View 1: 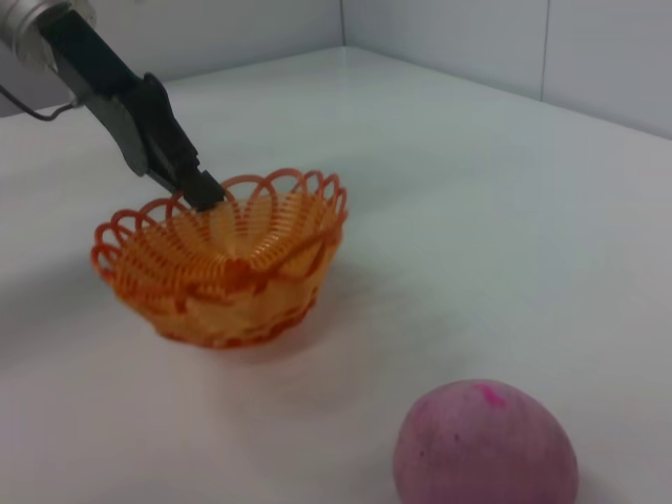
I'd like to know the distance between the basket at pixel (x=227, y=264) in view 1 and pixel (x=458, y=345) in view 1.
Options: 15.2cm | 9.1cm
15.2cm
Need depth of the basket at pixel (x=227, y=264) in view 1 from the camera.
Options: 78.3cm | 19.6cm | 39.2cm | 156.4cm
39.2cm
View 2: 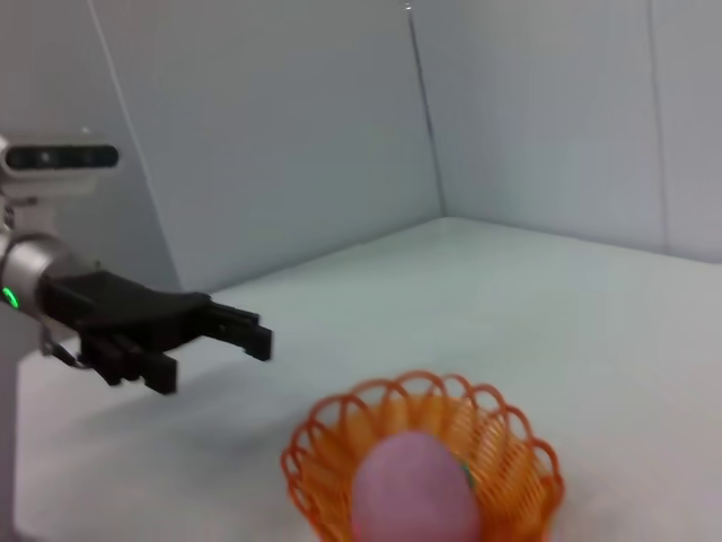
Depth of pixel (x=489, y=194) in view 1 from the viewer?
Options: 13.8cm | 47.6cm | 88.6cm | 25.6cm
47.6cm
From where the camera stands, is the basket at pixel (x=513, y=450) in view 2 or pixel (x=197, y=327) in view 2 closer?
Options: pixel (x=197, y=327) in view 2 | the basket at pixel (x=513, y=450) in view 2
the basket at pixel (x=513, y=450) in view 2
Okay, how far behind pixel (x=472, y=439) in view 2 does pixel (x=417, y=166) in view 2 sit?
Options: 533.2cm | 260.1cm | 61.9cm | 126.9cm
61.9cm
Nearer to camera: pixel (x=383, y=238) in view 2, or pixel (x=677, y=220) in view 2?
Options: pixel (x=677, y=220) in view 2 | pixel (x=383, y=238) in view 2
pixel (x=677, y=220) in view 2
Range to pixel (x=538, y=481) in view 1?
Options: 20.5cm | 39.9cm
20.5cm
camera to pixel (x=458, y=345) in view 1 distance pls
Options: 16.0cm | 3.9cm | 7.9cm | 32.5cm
32.5cm
